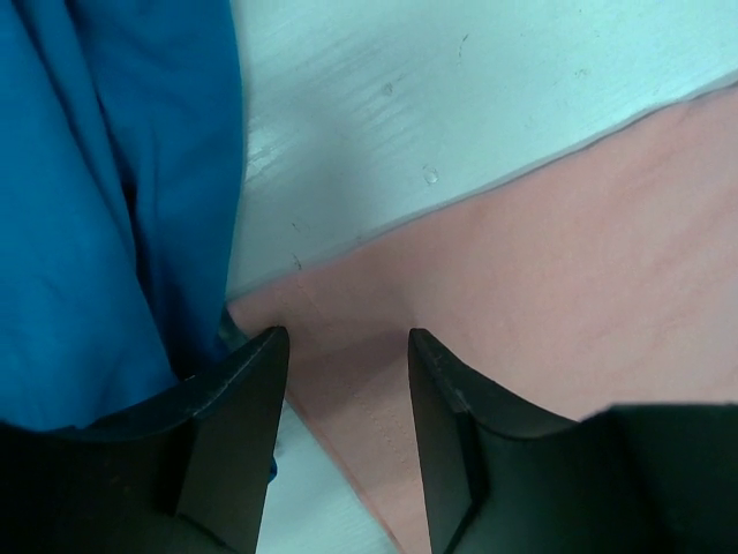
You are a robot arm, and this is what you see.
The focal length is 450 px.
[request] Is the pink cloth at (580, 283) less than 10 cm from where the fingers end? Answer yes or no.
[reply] Yes
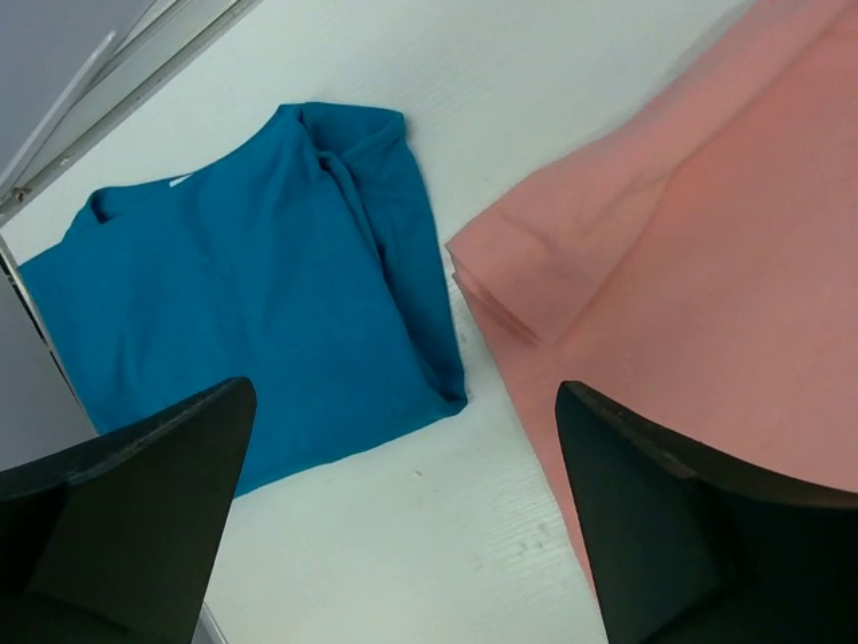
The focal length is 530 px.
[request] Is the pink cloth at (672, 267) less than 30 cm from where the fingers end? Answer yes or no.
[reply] Yes
